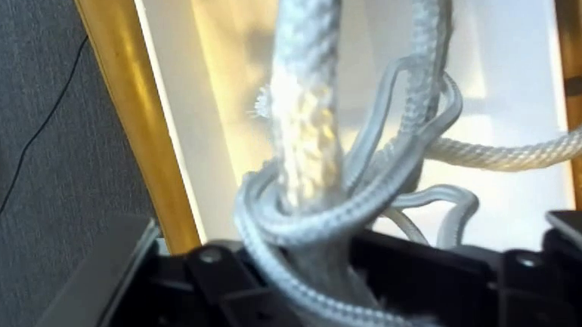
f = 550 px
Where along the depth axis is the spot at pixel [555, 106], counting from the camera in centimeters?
Roughly 43.0 cm.

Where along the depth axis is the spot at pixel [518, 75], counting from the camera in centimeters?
Roughly 49.0 cm.

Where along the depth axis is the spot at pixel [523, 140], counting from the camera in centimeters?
Roughly 51.0 cm.

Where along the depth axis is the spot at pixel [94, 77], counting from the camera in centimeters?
Roughly 132.0 cm.

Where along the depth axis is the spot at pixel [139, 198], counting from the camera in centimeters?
Roughly 139.4 cm.

